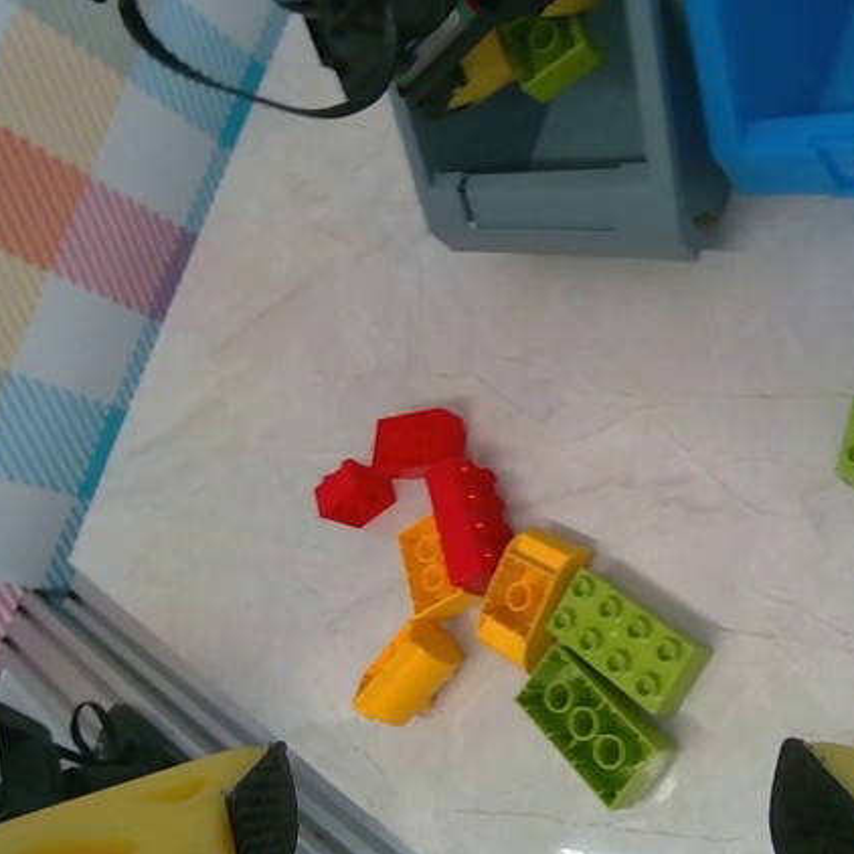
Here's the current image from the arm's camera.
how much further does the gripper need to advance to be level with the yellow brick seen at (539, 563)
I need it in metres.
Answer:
0.237 m.
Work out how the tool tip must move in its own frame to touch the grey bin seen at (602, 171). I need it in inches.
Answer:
Right 1.3 in, then up 1.7 in, then forward 11.7 in.
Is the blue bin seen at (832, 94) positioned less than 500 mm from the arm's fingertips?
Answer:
Yes.
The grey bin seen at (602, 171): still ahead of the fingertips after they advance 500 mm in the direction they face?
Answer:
No.
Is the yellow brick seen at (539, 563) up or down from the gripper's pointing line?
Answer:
Down.
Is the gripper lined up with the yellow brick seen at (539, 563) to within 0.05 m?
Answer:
No.
